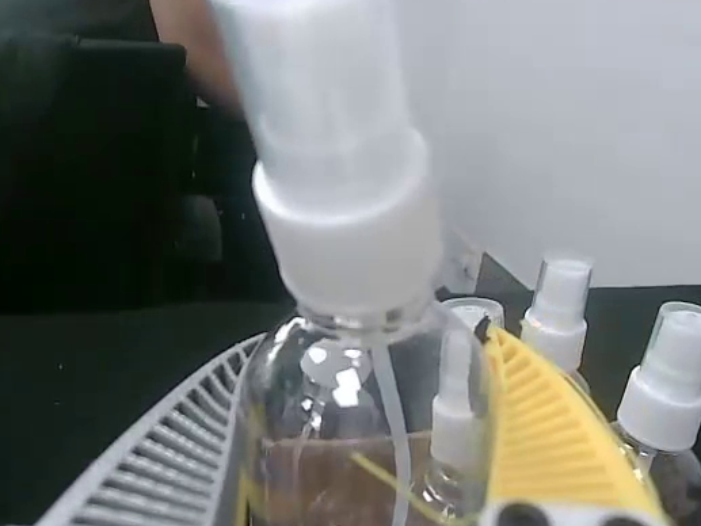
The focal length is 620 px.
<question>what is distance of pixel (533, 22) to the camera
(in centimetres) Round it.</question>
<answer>It's roughly 119 centimetres from the lens.</answer>
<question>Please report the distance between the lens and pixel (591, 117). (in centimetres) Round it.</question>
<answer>Pixel (591, 117) sits about 107 centimetres away.</answer>
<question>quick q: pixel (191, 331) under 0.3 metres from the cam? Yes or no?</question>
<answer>no</answer>
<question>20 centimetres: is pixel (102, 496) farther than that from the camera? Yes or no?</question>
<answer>no</answer>
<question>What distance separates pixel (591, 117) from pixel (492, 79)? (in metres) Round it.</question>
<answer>Just about 0.31 metres.</answer>
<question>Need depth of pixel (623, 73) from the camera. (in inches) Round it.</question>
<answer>Estimated at 39 inches.</answer>
